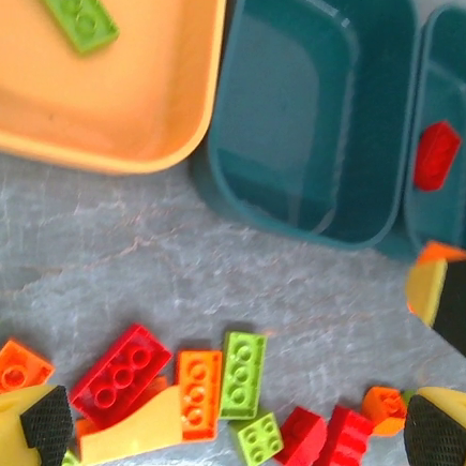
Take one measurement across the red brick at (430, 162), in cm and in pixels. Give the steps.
Real size ≈ 7.2 cm
Opposite edges: (419, 188), (449, 124)
Apparent size = √((449 − 419)² + (188 − 124)²) = 71 px
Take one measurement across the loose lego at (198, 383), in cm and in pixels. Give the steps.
Real size ≈ 6.5 cm
Opposite edges: (198, 349), (198, 440)
Apparent size = 440 − 349 = 91 px
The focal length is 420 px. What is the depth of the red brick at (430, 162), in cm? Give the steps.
Distance from the camera = focal length × real size ÷ apparent size = 420 × 7.2 ÷ 71 = 42.6 cm
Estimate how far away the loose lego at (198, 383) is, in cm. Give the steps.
Distance from the camera = focal length × real size ÷ apparent size = 420 × 6.5 ÷ 91 = 30.0 cm
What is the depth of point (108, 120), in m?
0.294
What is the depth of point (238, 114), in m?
0.342
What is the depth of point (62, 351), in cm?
27.7
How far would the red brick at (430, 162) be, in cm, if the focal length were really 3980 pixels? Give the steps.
Distance from the camera = focal length × real size ÷ apparent size = 3980 × 7.2 ÷ 71 = 403.6 cm
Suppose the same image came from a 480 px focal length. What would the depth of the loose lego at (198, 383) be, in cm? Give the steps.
Distance from the camera = focal length × real size ÷ apparent size = 480 × 6.5 ÷ 91 = 34.3 cm
